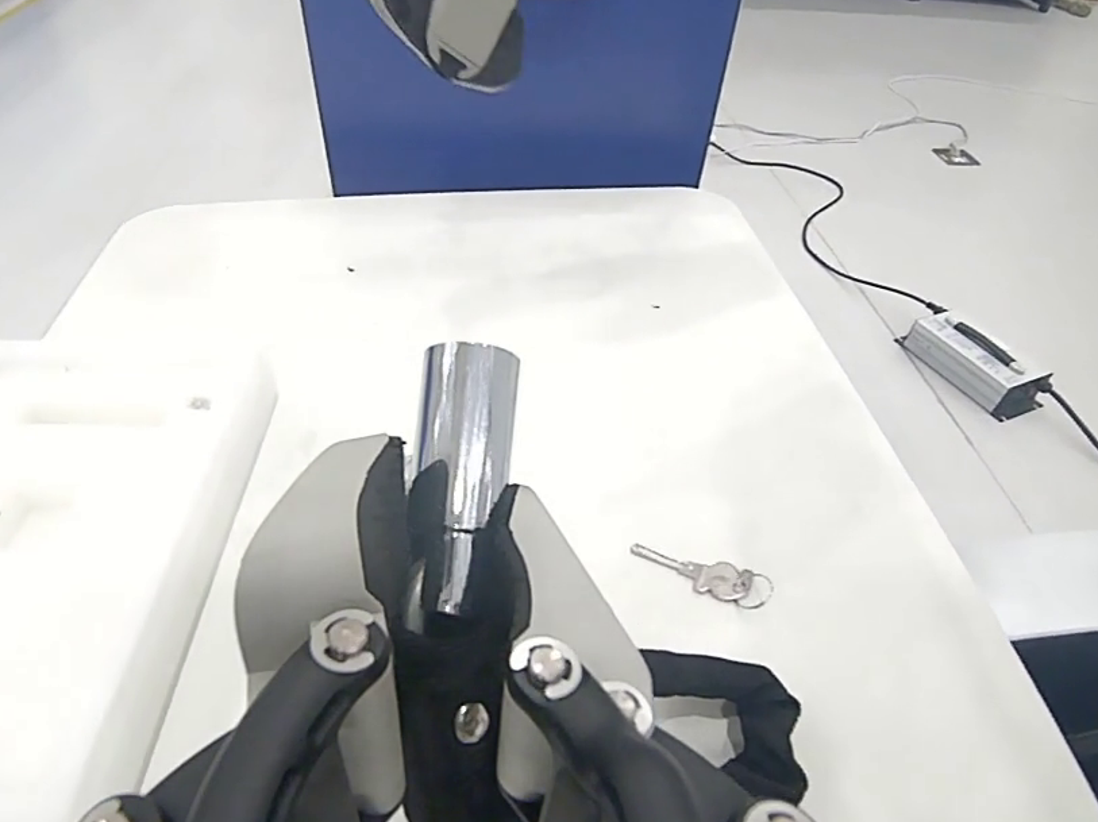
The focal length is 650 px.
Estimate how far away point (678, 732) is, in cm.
28.2
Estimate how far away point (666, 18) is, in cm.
56.4
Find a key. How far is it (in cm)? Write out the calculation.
Position in the image: (709, 574)
Edges: (629, 550), (770, 597)
Span in pixels = √((770 - 629)² + (597 - 550)²) = 149 px
True span ≈ 7.4 cm
Depth = focal length × true span / span in pixels = 650 × 7.4 / 149 = 32.3 cm
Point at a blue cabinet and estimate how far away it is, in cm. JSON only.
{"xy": [609, 77], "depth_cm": 60.2}
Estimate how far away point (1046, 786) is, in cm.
26.0
